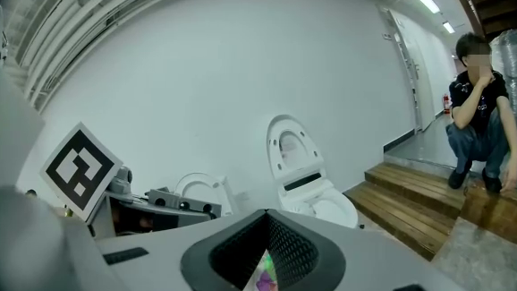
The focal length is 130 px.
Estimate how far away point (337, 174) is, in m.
1.258
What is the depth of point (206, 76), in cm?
98.8
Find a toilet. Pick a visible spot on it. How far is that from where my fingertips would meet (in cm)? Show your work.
Where the fingertips would meet: at (259, 208), depth ≈ 10.7 cm
Toilet: at (314, 195), depth ≈ 90.2 cm
Ahead = object depth - fingertip depth = 90.2 - 10.7 = 79.5 cm
Right of the fingertips ≈ 34.2 cm
Down from the fingertips ≈ 31.2 cm
Straight-line distance = sqrt(ahead^2 + right^2 + down^2) = sqrt(79.5^2 + 34.2^2 + 31.2^2) = 92.0 cm
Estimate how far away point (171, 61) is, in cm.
91.6
